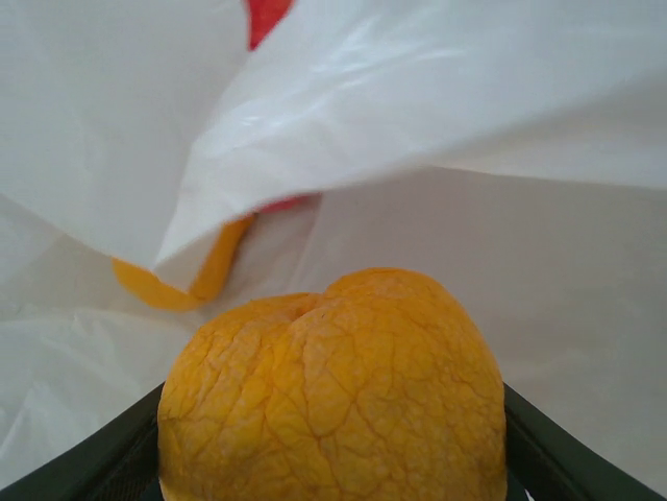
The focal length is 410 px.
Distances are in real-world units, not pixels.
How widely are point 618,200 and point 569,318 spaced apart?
4.8 cm

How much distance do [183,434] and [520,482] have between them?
0.059 metres

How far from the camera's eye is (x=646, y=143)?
0.153 meters

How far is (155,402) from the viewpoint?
79mm

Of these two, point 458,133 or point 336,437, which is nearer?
point 336,437

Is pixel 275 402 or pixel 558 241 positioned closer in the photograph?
pixel 275 402

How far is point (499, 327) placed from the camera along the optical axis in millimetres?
168

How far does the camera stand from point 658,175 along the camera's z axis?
0.489 ft

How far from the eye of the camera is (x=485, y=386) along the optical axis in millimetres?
73

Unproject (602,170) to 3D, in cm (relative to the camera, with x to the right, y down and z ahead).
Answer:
(10.6, -3.0, 15.9)

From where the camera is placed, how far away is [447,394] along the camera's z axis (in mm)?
69

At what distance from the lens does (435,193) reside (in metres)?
0.194

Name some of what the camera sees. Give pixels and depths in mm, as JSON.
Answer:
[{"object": "yellow-orange fruit", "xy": [334, 387], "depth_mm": 65}]

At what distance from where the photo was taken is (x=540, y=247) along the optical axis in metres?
0.165

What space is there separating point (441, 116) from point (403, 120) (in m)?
0.019

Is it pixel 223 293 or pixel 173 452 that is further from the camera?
pixel 223 293

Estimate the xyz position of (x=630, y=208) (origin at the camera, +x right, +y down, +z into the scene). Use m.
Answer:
(0.112, -0.015, 0.152)

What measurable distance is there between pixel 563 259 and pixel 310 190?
0.424 feet
